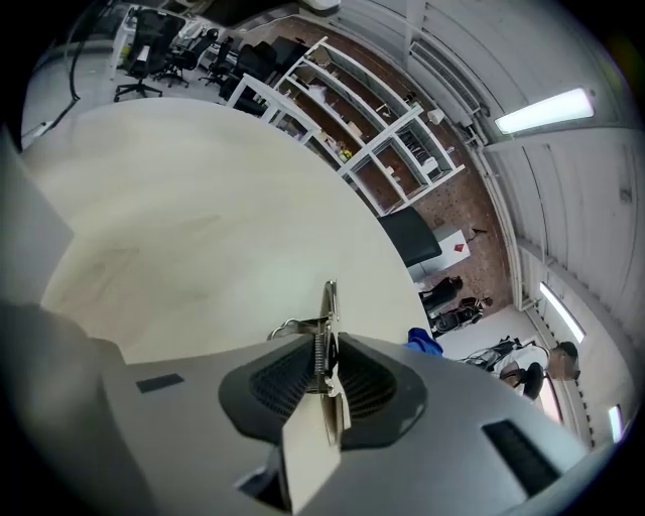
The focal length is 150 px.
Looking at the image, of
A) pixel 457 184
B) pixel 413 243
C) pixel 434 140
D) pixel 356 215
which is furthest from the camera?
pixel 457 184

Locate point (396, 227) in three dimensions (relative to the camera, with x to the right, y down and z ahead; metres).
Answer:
(0.588, -0.233, 1.132)

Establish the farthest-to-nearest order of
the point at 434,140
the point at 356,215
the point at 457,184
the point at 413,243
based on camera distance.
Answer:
the point at 457,184 > the point at 434,140 > the point at 413,243 > the point at 356,215

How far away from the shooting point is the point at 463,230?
2.323 meters

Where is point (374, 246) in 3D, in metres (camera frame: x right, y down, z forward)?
(0.169, -0.033, 0.482)

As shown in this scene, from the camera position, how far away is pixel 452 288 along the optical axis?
1.833 meters

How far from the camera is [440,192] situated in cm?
226.7

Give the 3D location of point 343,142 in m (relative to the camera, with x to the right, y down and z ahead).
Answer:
(0.370, -2.053, 2.360)

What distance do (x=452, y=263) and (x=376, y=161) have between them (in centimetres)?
206.2

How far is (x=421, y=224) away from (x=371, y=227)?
78.8cm

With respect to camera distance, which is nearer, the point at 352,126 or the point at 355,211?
the point at 355,211

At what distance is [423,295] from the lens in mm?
2206

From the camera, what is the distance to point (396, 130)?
1.600 meters

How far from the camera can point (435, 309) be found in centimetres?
195.1

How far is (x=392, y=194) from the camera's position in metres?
2.598

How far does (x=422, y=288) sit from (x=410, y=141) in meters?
2.985

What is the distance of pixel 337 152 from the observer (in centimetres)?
221.8

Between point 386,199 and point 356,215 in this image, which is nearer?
point 356,215

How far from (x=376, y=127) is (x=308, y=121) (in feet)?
4.992

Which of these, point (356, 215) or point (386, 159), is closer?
point (356, 215)

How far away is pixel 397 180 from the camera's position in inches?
86.30

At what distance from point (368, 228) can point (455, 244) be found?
246.3 centimetres

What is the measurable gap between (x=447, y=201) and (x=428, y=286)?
188.9 cm
